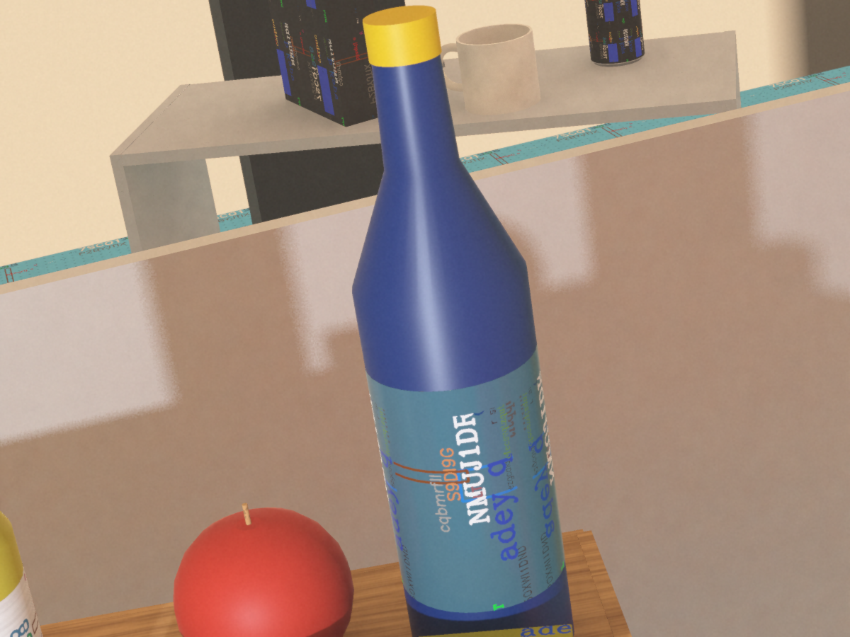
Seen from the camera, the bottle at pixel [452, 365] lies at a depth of 27.9 in.
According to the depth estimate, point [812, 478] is 57.9 in from the camera.
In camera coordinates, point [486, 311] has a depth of 27.7 in.
